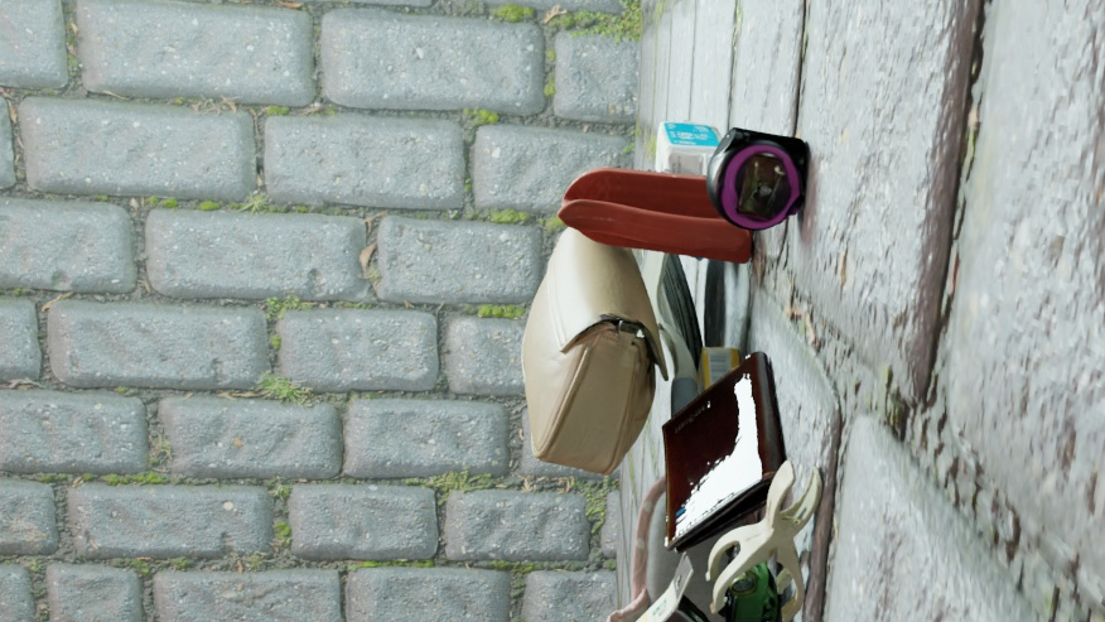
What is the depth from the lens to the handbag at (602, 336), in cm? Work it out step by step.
Edges: (627, 248), (547, 462)
Actual size across the view ≈ 17.9 cm
Size in pixels = √((627 − 547)² + (462 − 248)²) = 228 px
Focal length ≈ 1160 px
Distance = focal length × actual size ÷ size in pixels = 1160 × 17.9 ÷ 228 = 91.1 cm
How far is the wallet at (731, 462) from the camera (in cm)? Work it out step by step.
Edges: (761, 352), (670, 549)
Actual size across the view ≈ 14.3 cm
Size in pixels = √((761 − 670)² + (549 − 352)²) = 217 px
Distance = focal length × actual size ÷ size in pixels = 1160 × 14.3 ÷ 217 = 76.4 cm
